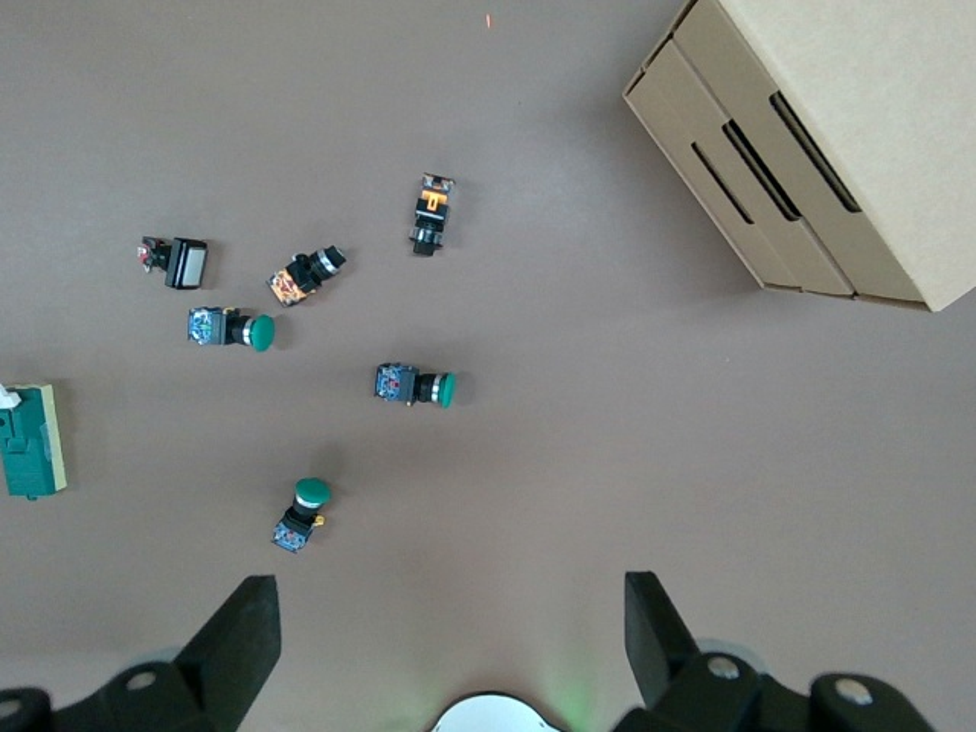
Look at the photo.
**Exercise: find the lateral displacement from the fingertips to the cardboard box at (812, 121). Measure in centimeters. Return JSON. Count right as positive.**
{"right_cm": 19.8}

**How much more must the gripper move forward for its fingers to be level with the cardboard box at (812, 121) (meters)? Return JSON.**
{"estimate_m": 0.194}

